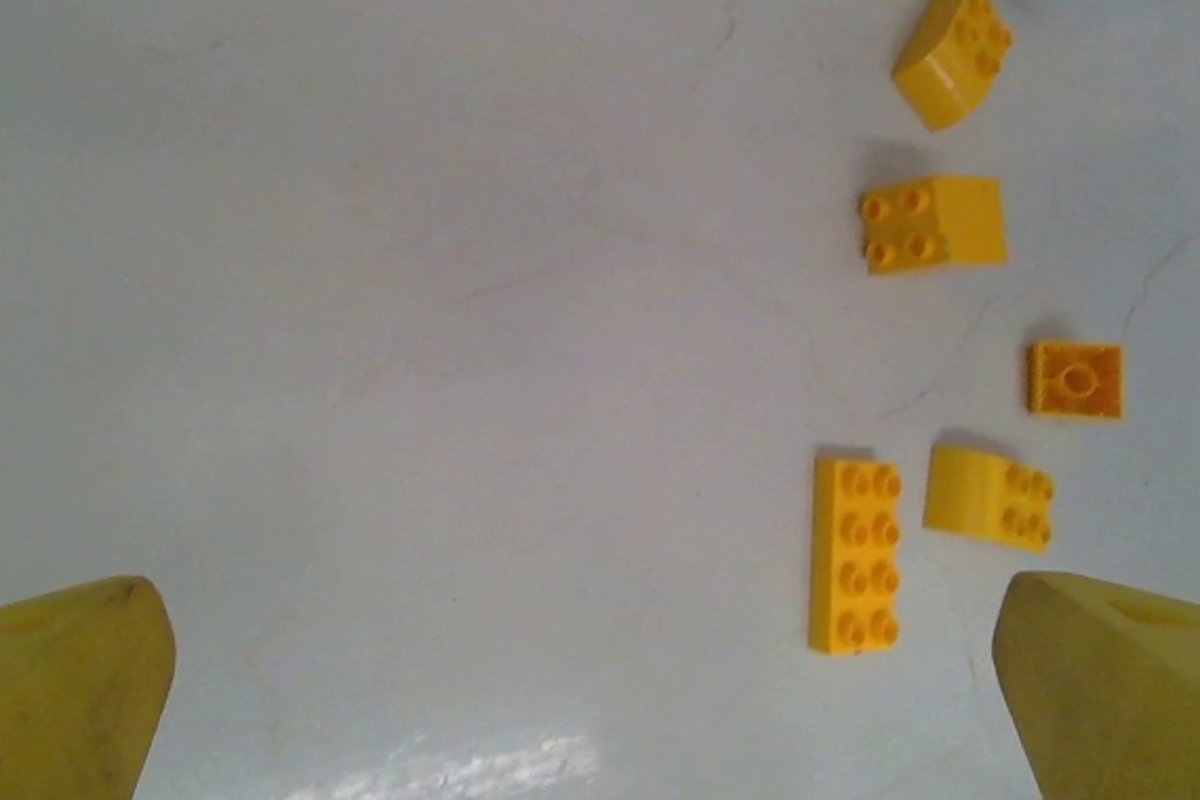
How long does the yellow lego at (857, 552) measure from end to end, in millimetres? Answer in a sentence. A ruler laid along the yellow lego at (857, 552) would read about 62 millimetres.
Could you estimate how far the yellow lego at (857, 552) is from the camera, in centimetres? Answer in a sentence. The distance between the lens and the yellow lego at (857, 552) is 27.7 centimetres.
